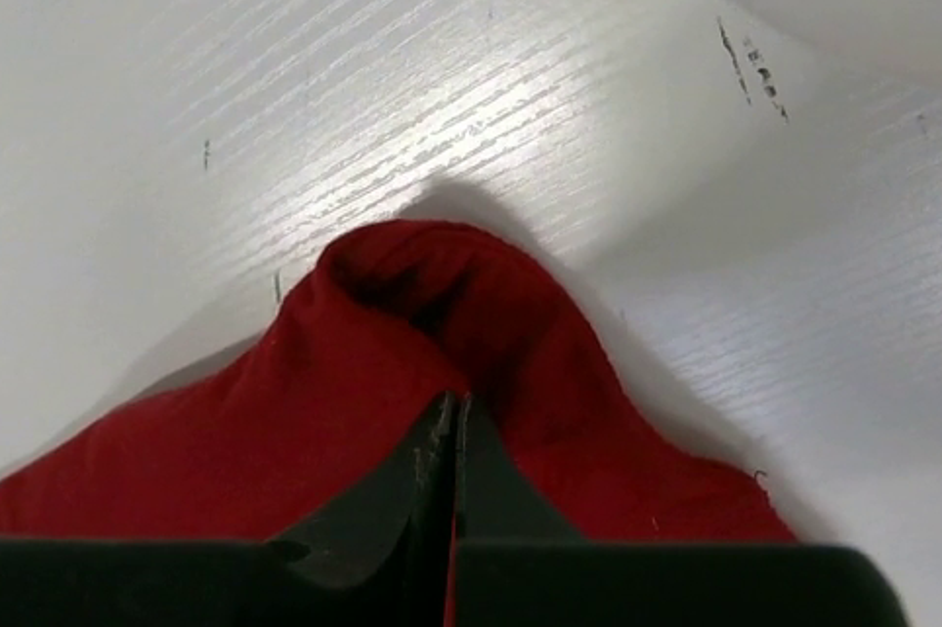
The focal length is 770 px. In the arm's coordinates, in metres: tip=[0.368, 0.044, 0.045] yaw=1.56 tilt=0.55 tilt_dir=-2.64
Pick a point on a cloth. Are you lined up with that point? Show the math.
Cloth: pixel (413, 311)
Where the gripper would land: (498, 354)
Offset right in the picture: about -0.019 m
Offset up in the picture: about 0.009 m
Picture right, in the arm's axes = (cos(yaw), sin(yaw)) = (cos(1.56), sin(1.56)) = (0.011, 1.000)
Picture up, in the arm's axes = (-sin(yaw), cos(yaw)) = (-1.000, 0.011)
Move = offset right * picture right + offset up * picture up = -0.019 * (0.011, 1.000) + 0.009 * (-1.000, 0.011) = (-0.009, -0.019) m
Target = tip + move = (0.368, 0.044) + (-0.009, -0.019) = (0.359, 0.025) m
Distance to move = sqrt((-0.009)^2 + (-0.019)^2) = 0.021 m
Lined up (within 0.02 m)? 0.021 >= 0.02, so no
